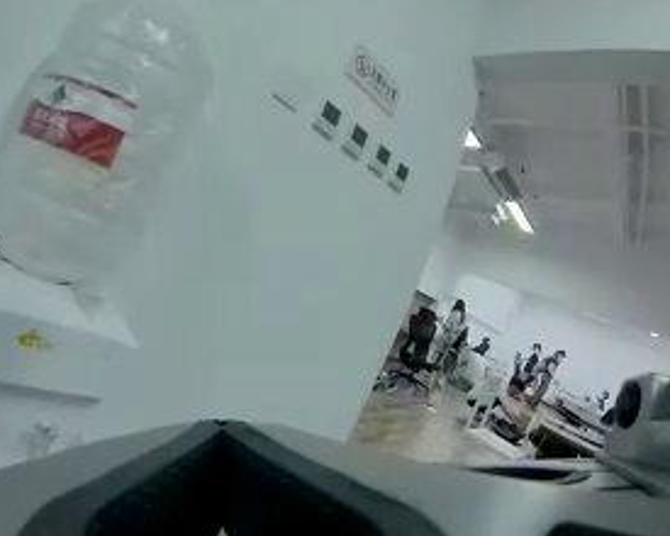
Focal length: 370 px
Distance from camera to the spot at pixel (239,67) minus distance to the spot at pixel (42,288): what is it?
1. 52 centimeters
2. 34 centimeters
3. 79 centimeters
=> 2.
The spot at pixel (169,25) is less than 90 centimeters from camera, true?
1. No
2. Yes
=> 2.
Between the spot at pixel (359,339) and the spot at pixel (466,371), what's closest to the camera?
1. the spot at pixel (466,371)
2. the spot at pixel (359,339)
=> 2.
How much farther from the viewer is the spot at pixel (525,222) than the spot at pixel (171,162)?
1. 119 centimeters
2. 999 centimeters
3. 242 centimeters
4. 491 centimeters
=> 4.
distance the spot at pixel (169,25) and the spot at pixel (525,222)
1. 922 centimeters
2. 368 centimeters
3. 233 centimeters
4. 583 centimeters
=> 4.
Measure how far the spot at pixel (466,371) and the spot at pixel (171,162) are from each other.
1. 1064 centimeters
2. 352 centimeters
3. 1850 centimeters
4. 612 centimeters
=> 4.
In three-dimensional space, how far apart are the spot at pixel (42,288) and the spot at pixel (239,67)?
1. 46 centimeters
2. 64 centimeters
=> 2.
